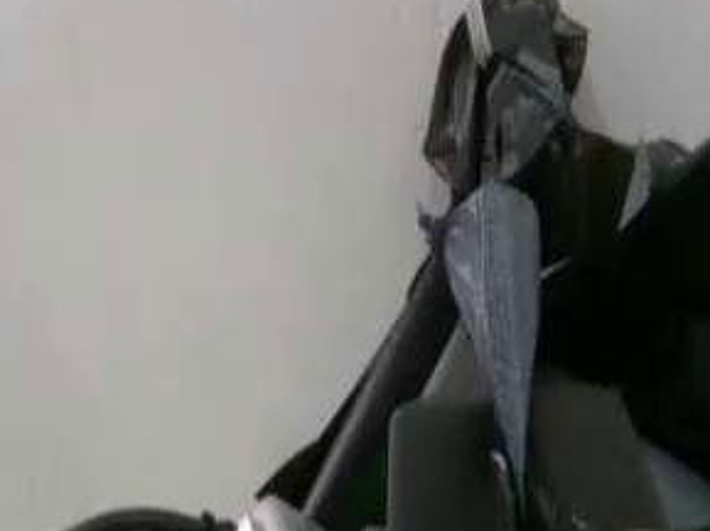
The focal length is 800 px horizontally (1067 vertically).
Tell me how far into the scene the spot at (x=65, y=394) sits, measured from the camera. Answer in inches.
18.1 in.
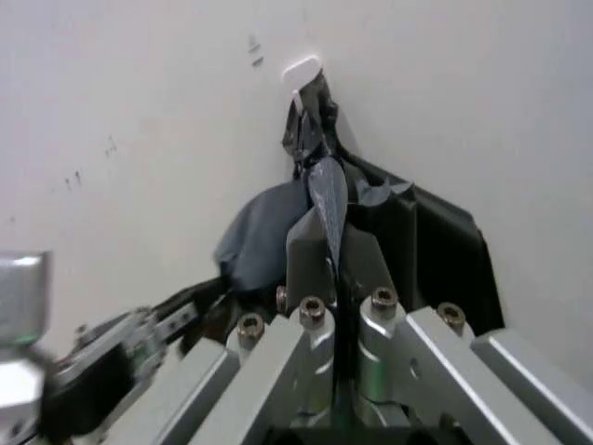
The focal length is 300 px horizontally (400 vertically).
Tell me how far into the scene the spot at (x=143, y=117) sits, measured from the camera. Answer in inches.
16.4 in.
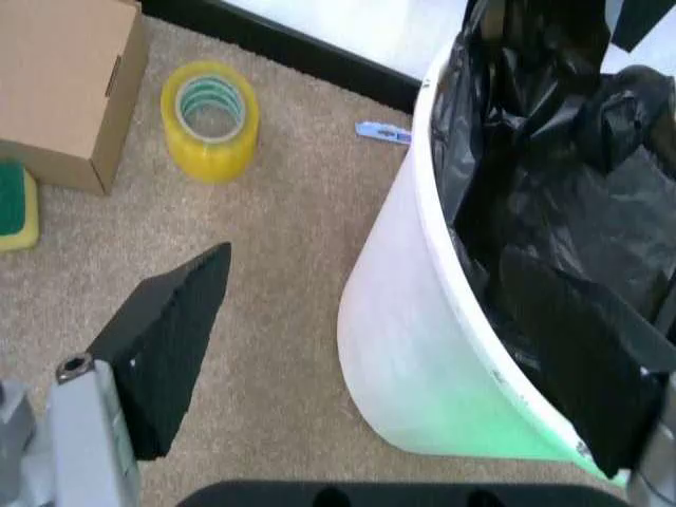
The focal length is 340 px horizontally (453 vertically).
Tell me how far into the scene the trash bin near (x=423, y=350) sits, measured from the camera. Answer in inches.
9.5 in.
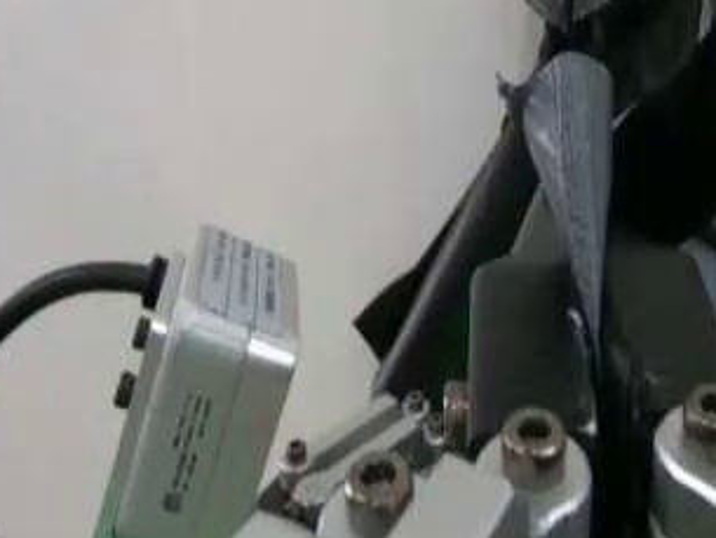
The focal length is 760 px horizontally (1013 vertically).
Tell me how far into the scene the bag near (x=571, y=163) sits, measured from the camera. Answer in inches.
4.8 in.
